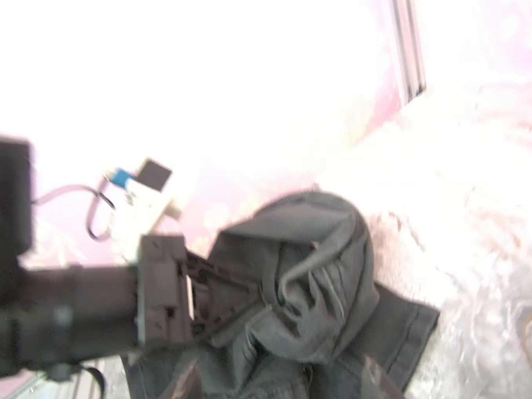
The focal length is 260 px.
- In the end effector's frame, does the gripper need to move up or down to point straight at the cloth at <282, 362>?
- down
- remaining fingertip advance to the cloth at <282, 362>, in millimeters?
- 77 millimeters
